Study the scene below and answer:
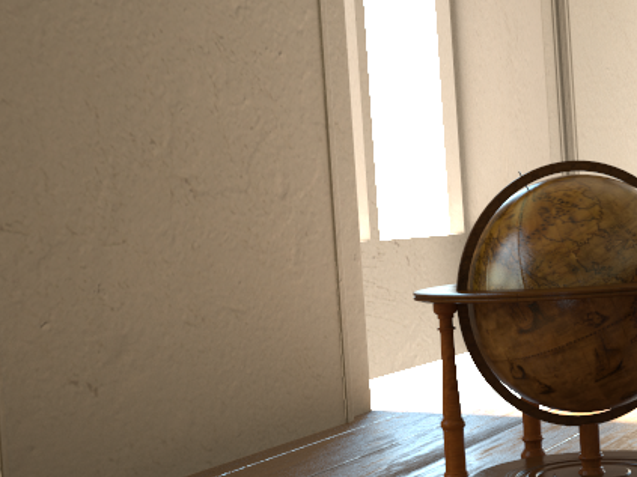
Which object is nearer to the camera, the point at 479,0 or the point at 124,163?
the point at 124,163

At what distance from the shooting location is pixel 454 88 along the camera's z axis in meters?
12.8

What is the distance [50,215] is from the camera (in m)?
6.38

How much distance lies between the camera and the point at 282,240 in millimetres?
8099

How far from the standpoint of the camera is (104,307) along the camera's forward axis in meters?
6.67

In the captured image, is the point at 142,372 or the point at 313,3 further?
the point at 313,3

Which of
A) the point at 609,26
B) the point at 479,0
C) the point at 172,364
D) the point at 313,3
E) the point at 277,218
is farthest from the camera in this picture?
the point at 609,26

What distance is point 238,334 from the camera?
25.1ft

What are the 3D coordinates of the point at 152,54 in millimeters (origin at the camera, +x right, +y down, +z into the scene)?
(-849, -954, 7116)

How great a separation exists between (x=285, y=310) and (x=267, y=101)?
1.25m

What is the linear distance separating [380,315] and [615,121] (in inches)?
165

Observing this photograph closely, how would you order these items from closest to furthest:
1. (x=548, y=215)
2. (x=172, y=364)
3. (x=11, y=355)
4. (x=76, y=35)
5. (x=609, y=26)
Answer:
(x=548, y=215)
(x=11, y=355)
(x=76, y=35)
(x=172, y=364)
(x=609, y=26)

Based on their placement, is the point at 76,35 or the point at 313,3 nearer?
the point at 76,35

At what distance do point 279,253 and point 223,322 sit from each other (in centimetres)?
72

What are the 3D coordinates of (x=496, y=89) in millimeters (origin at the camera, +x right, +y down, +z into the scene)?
(1697, -1428, 12683)

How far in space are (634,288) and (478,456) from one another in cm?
275

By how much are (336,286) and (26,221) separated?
280 centimetres

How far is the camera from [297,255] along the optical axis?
8232mm

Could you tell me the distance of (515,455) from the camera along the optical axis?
6.91m

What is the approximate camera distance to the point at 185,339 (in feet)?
23.7

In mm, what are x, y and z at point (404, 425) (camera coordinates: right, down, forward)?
(536, 1165, 8316)

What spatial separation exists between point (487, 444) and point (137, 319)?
2.02 metres

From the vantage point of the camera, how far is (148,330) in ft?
22.8
